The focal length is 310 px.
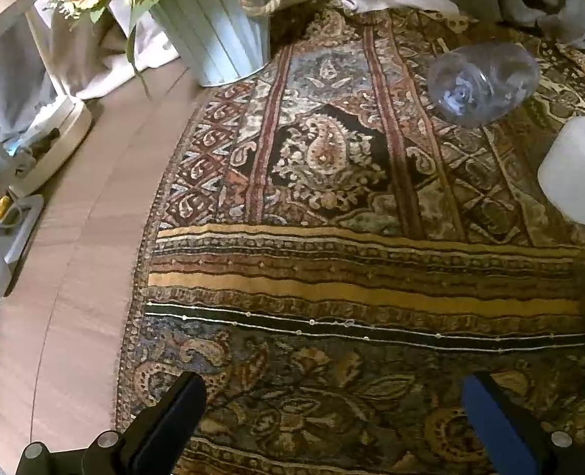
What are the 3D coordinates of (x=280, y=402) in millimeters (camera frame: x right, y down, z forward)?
(-8, 85, 146)

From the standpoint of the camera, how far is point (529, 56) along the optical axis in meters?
0.207

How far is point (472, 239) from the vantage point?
0.573 ft

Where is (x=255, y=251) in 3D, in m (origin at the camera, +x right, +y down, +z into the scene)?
(-0.024, 0.009, 0.198)

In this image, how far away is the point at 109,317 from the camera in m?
0.197

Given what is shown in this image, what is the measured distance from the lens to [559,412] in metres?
0.104

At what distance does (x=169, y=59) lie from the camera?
43.8cm

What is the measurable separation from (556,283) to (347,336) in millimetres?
143

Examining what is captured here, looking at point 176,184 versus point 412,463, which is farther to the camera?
point 176,184

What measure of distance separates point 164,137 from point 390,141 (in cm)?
22.4

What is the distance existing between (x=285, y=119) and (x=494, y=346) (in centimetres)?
24.2

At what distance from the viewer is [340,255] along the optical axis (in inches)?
7.28

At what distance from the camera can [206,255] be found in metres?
0.204

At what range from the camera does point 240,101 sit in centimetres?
30.4

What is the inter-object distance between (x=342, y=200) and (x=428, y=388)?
0.129 meters

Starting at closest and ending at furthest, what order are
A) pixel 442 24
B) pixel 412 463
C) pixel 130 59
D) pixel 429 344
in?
pixel 412 463, pixel 429 344, pixel 130 59, pixel 442 24

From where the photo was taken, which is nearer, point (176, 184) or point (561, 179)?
point (561, 179)

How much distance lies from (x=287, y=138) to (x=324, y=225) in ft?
0.315

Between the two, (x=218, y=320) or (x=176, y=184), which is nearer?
(x=218, y=320)

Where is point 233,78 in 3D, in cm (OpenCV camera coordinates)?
(-7.4, -18.9, 33.1)

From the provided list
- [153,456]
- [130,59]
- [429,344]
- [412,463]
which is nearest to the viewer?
[153,456]

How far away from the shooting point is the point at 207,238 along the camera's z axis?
8.35 inches

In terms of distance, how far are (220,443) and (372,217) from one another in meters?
0.163
